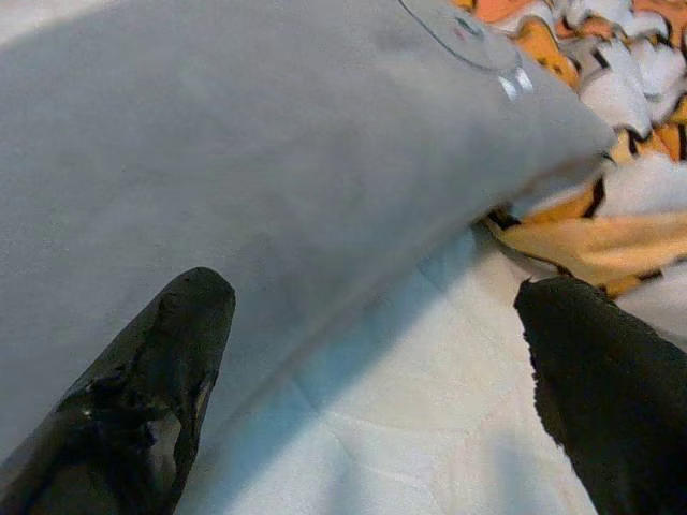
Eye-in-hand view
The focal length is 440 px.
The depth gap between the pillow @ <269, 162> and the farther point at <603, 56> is 22.3 cm.
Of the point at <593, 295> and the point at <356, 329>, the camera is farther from the point at <356, 329>.
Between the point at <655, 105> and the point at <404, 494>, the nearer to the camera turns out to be the point at <404, 494>.
